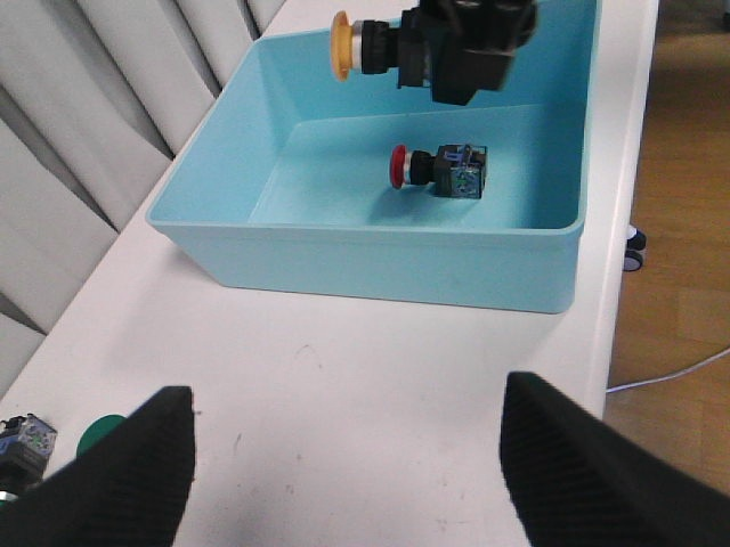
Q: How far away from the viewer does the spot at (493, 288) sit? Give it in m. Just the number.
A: 0.37
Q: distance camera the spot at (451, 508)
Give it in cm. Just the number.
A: 33
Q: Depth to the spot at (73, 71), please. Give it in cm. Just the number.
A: 49
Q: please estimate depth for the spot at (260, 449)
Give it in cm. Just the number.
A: 39
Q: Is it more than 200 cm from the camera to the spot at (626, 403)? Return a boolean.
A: False
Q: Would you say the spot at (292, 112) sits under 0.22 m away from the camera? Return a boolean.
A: False
